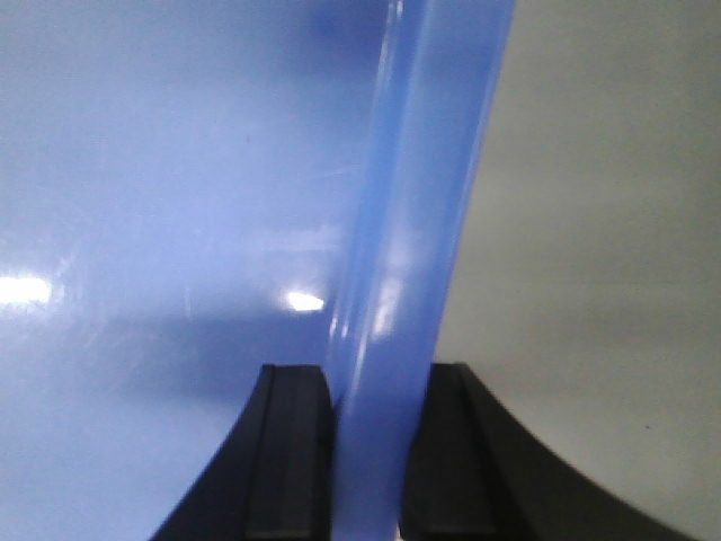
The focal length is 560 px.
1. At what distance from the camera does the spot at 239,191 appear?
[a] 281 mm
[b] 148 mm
[b] 148 mm
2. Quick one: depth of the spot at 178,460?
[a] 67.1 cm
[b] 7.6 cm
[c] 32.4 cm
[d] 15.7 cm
[d] 15.7 cm
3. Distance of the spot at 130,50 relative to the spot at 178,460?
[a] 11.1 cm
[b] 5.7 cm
[a] 11.1 cm
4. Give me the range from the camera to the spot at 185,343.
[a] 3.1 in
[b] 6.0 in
[b] 6.0 in
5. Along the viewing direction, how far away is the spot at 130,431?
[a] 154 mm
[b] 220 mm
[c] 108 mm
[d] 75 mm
[a] 154 mm
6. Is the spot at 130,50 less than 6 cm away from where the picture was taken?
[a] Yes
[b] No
[b] No
